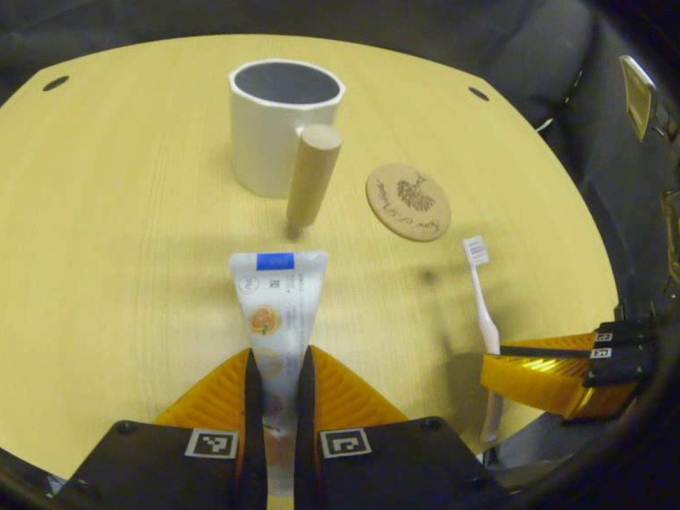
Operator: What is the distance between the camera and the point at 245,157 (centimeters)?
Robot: 18.7 cm.
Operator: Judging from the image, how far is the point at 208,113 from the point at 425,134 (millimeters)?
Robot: 269 mm.
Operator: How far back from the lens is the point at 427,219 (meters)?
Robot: 0.261 m.
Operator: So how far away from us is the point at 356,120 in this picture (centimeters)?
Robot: 30.2 cm.
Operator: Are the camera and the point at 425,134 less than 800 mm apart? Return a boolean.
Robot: True
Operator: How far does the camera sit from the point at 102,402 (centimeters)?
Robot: 11.6 cm.
